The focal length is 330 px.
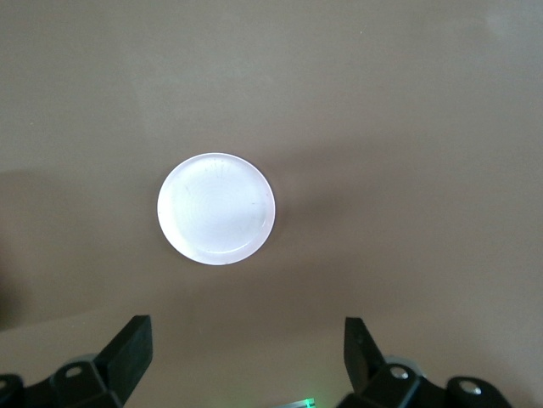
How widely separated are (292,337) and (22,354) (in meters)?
0.480

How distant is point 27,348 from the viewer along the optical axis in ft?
1.884

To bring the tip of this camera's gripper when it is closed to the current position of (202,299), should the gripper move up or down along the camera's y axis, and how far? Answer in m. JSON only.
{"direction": "down", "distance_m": 0.106}

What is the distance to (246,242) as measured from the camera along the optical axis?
0.554 meters

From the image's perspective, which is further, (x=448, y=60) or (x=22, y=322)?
(x=22, y=322)

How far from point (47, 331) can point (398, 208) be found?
64.7cm

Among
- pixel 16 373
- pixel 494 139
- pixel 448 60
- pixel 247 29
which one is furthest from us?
pixel 16 373

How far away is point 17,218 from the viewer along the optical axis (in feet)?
1.691

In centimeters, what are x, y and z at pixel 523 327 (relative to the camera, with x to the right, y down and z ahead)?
(50.0, 24.4, 65.2)

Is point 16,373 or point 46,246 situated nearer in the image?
point 46,246

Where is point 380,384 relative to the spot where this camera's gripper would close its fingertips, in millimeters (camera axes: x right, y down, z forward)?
(44, -5, -63)

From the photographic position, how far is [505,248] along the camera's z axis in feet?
1.977

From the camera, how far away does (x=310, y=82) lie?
0.500m

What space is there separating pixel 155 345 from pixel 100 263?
180 mm

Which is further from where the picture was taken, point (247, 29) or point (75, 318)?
point (75, 318)

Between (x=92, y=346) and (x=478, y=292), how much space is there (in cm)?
72.1

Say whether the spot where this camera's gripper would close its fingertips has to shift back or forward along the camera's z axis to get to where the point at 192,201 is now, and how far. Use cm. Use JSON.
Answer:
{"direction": "forward", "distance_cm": 36.6}

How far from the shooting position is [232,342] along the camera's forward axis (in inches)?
23.79

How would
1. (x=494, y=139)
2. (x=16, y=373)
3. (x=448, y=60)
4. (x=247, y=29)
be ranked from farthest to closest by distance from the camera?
(x=16, y=373), (x=494, y=139), (x=448, y=60), (x=247, y=29)

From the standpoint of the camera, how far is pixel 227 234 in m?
0.547

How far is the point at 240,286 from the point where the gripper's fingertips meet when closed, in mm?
425

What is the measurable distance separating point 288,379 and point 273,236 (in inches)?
11.65

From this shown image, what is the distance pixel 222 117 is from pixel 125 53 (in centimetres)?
16.4

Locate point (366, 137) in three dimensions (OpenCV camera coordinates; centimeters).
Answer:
(14.9, -11.0, 52.9)

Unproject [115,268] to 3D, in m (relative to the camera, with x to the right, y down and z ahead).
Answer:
(-0.266, 0.105, 0.550)

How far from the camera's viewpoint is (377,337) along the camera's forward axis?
0.628 metres

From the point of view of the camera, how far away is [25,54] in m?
0.459
